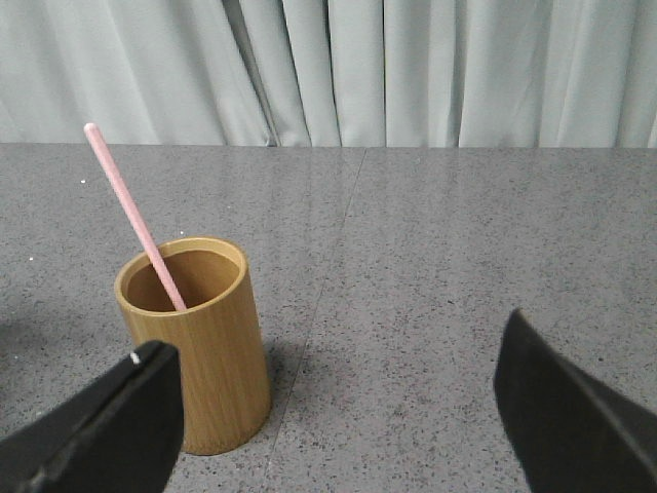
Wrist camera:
Operator: Along the viewing direction, how far away is the spot at pixel x=226, y=160, in inches? Just the number.
Robot: 30.9
Operator: What's the distance from my viewpoint to the spot at pixel x=441, y=107, in inches? Just the number.
Robot: 29.2
Operator: Let me check the distance from the spot at pixel x=441, y=107 to the spot at pixel x=220, y=243. In inches, please. Just the number.
Robot: 19.8
Operator: Looking at this photo, would you say the spot at pixel x=547, y=444 is nearer to the camera than the spot at pixel x=220, y=243? Return a boolean.
Robot: true
